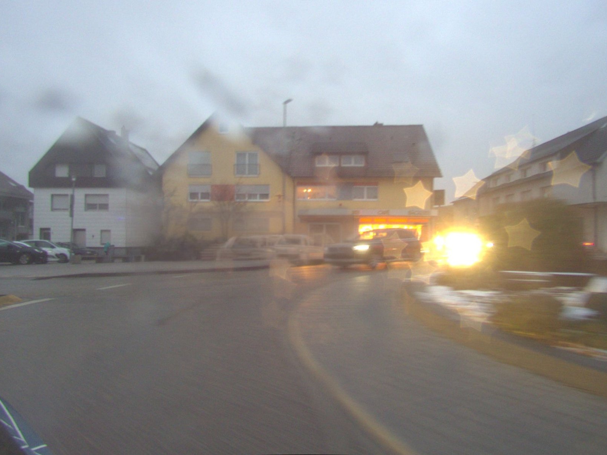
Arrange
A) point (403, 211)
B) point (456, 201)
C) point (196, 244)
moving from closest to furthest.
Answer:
point (403, 211), point (196, 244), point (456, 201)

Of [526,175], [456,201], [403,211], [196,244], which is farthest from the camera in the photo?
[456,201]

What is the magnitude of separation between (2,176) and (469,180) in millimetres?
56764

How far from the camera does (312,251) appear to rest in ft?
105

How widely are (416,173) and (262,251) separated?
14319 mm

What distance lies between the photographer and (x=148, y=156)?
47.3 metres

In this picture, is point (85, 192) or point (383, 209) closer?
point (383, 209)

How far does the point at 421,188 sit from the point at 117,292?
26.6 m

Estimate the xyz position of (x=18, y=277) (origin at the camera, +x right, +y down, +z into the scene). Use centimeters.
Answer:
(-1008, 171, 1354)

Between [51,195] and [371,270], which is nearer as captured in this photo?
[371,270]

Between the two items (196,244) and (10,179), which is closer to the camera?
(196,244)

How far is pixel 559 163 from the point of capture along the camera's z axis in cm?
3517

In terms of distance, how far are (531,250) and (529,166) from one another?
127 feet

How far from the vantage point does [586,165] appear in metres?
31.5

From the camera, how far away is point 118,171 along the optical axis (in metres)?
34.7

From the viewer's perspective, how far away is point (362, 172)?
31638 mm

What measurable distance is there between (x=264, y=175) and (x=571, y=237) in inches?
1042

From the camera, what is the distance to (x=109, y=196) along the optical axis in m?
34.9

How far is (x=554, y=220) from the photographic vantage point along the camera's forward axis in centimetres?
836

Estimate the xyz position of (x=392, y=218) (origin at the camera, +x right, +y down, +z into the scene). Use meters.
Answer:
(7.44, -0.77, 31.61)

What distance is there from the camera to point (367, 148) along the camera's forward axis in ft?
106

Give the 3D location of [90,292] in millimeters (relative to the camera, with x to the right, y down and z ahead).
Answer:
(-5443, 1627, 9751)

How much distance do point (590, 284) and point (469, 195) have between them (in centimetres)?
4700
